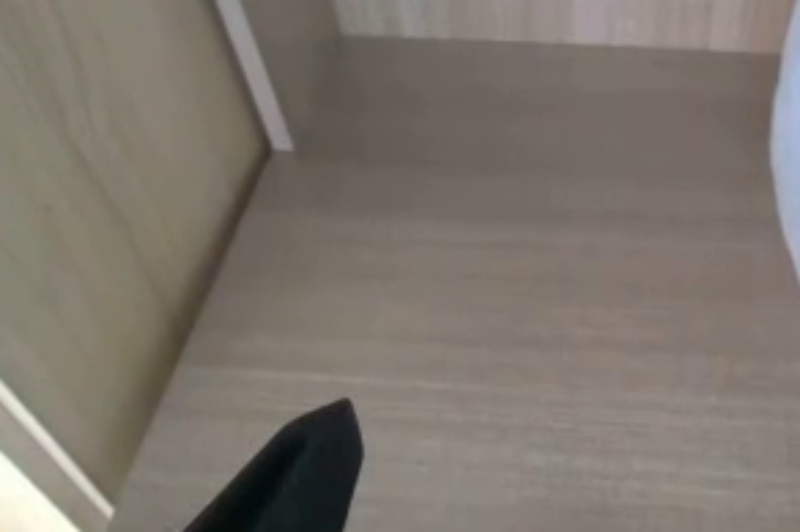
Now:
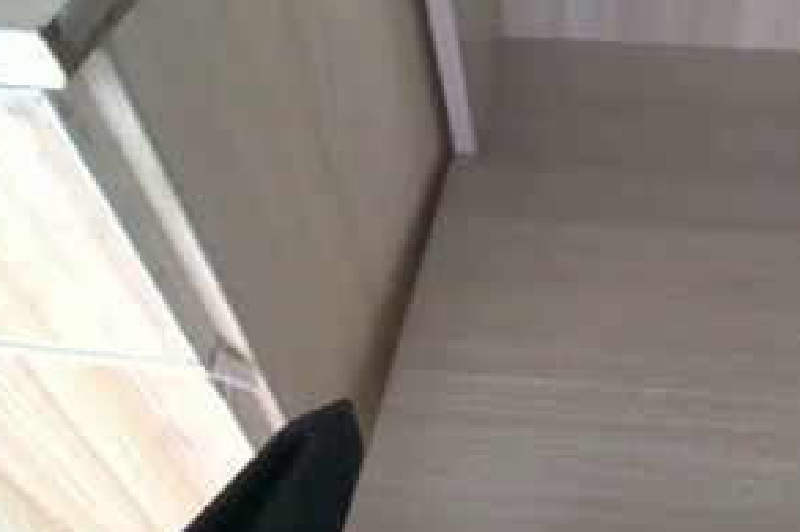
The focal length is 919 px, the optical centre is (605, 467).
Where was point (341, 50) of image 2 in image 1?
[91, 48]
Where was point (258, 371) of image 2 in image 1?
out of view
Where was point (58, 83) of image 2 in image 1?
out of view
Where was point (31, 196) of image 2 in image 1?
out of view
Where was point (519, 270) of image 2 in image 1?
[319, 267]
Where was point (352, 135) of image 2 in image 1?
[117, 133]
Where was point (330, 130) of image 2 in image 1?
[81, 128]
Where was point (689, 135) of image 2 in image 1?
[511, 132]
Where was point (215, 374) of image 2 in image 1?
out of view
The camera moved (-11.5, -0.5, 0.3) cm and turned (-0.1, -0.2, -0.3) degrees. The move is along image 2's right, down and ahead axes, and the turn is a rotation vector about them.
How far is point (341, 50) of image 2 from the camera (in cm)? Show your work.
In image 1: (91, 48)
Lens distortion: small
Without the rotation = (91, 48) rotated by (0.1, 0.2, 0.3) degrees = (97, 44)
Parallax in x = 97 - 341 = -244 px
Pixels from centre = 97 - 605 = -508 px
Depth = (focal length * move right - pixels from centre * move ahead) / parallax = (919 * (-11.5) - (-508) * 0.3) / (-244) = (-10568.5 - (-152.4)) / (-244) = -10416.1 / (-244) = 42.7 cm
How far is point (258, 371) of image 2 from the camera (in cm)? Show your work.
In image 1: out of view, so can't triangulate
Estimated depth ~ 39.4 cm
